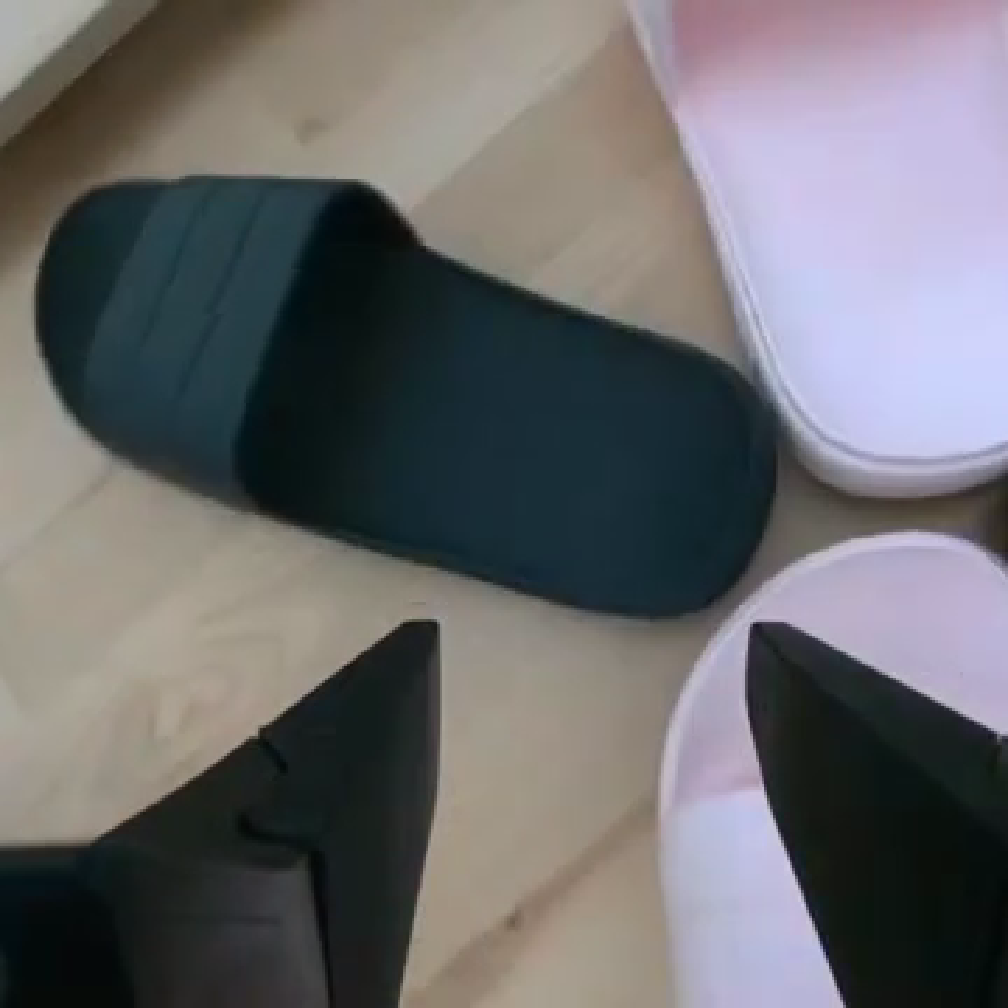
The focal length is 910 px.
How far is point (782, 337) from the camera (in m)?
0.244
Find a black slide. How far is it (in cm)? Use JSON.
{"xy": [404, 421], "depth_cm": 26.3}
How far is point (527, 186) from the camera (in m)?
0.293
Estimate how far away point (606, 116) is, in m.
0.292
